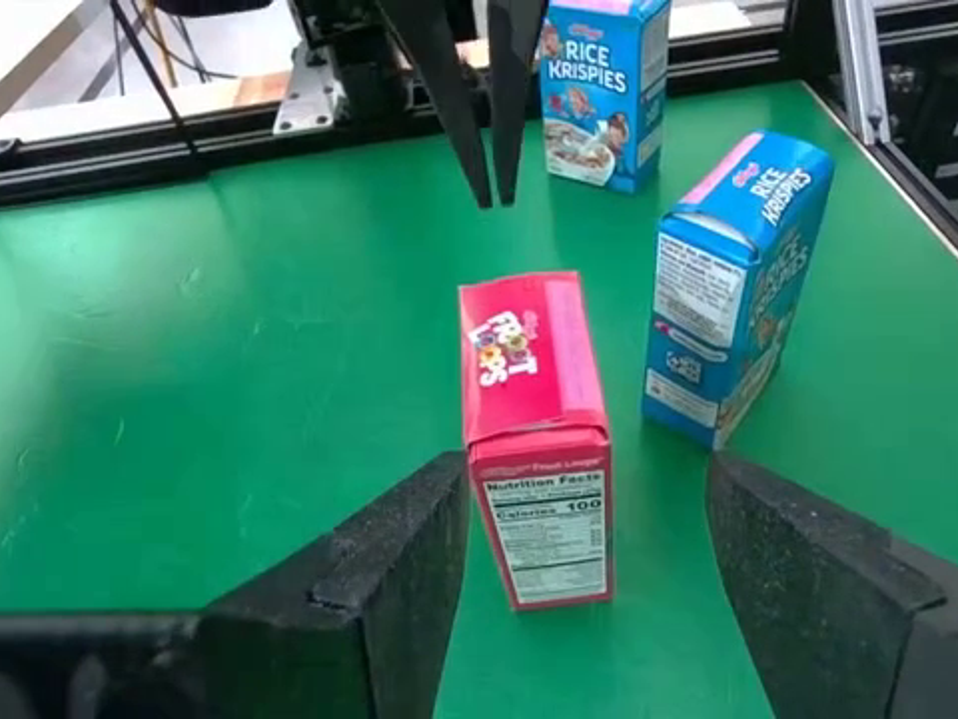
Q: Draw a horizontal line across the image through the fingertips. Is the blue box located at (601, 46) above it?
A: Yes
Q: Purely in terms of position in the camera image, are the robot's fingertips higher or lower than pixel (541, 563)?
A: Higher
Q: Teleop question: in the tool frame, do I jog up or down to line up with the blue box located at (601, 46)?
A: Up
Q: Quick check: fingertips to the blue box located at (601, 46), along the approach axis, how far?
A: Approx. 33.3 centimetres
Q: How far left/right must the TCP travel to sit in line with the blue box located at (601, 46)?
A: Right by 3.1 centimetres
